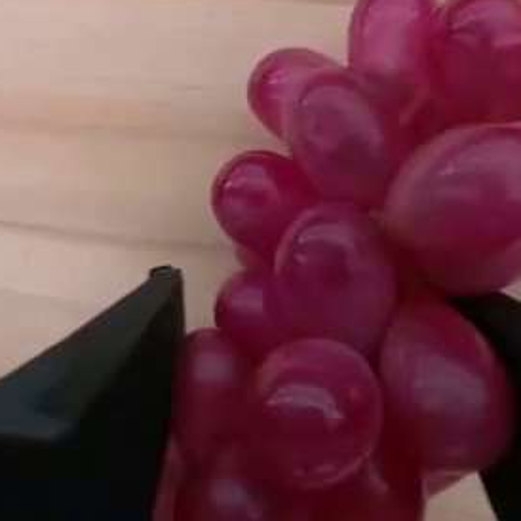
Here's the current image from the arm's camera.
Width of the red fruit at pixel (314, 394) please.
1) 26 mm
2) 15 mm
2
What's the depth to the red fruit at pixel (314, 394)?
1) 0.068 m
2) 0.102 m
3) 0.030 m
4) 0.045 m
1
